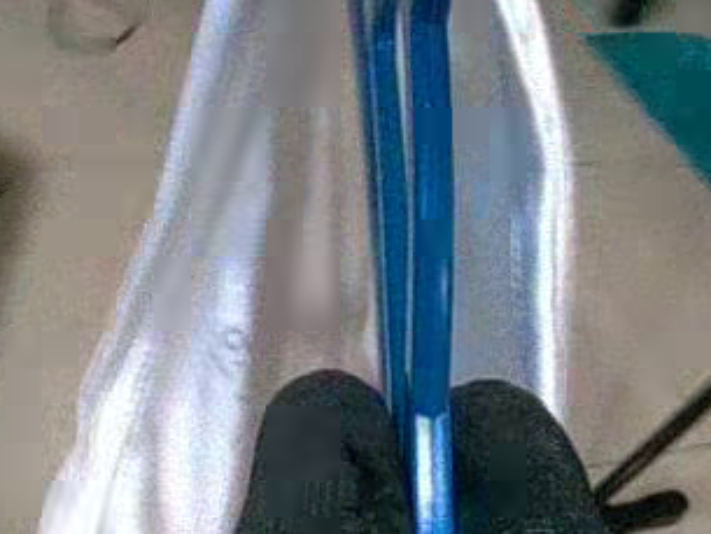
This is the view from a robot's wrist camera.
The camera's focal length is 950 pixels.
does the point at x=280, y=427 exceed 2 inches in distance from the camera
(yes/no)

Yes

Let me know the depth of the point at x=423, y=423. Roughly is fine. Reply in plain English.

The point at x=423, y=423 appears at a camera distance of 3 inches.

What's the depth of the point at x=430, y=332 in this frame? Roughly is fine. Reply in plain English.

From the viewpoint of this photo, the point at x=430, y=332 is 3 inches away.

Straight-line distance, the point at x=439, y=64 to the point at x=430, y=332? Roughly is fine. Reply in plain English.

The straight-line distance between the point at x=439, y=64 and the point at x=430, y=332 is 1 inch.

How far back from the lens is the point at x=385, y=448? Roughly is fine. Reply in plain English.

In camera coordinates, the point at x=385, y=448 has a depth of 3 inches.

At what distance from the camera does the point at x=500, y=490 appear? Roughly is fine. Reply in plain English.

The camera is separated from the point at x=500, y=490 by 3 inches.

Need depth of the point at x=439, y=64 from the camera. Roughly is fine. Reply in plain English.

The range from the camera to the point at x=439, y=64 is 3 inches.

